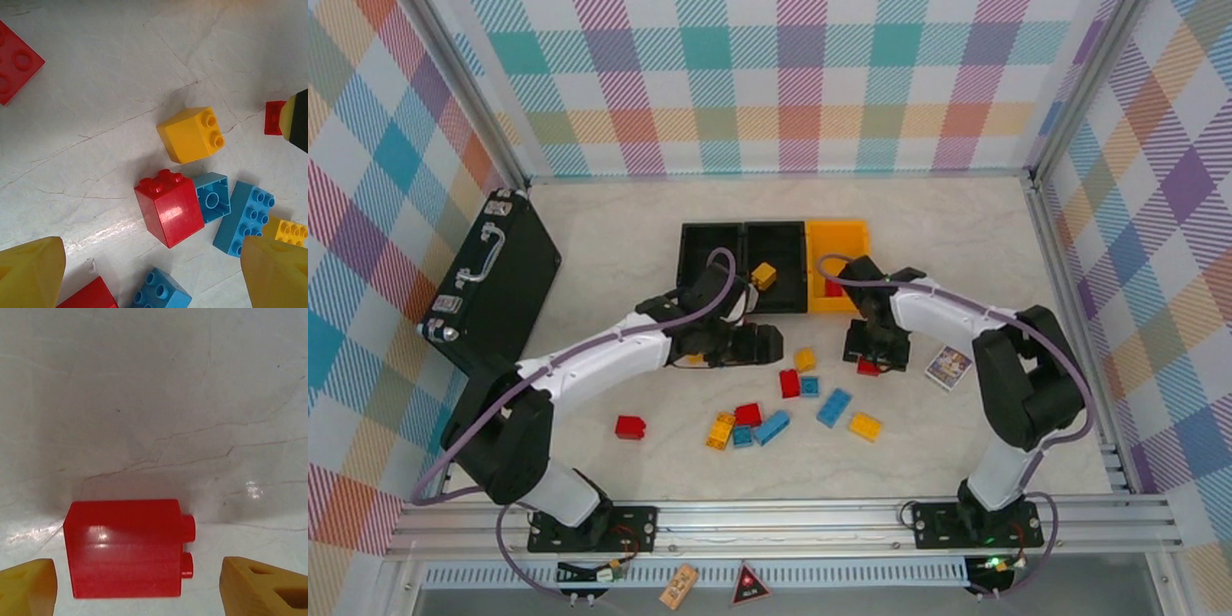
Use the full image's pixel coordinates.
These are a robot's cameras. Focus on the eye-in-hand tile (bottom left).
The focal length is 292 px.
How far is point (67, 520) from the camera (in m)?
0.09
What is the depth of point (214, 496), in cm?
10.4
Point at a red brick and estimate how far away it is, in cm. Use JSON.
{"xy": [125, 548], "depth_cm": 9.3}
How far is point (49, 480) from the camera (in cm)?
10.2
